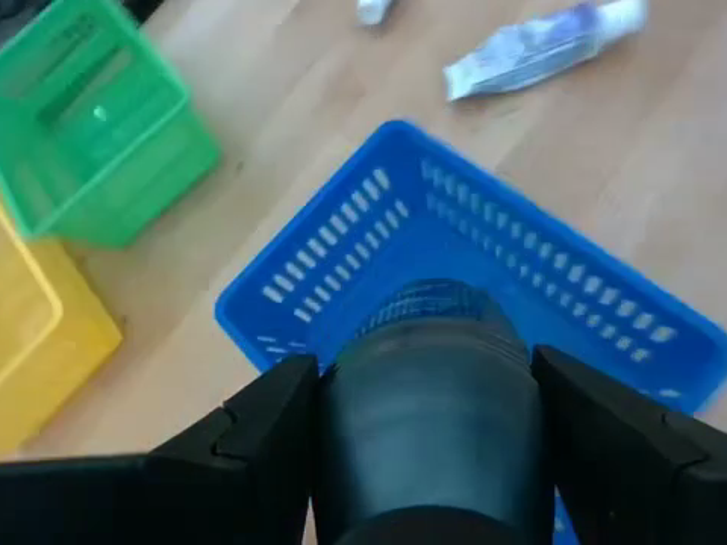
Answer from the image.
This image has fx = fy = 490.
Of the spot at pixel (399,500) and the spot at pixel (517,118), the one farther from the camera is the spot at pixel (517,118).
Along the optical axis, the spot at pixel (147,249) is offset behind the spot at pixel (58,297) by 6 centimetres.
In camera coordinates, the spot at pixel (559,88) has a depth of 25 centimetres.
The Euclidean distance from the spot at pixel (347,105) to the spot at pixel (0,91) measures 22 centimetres.
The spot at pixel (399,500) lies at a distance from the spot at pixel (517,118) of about 23 centimetres.
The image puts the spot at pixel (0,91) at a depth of 32 centimetres.
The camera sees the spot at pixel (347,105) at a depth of 28 centimetres.
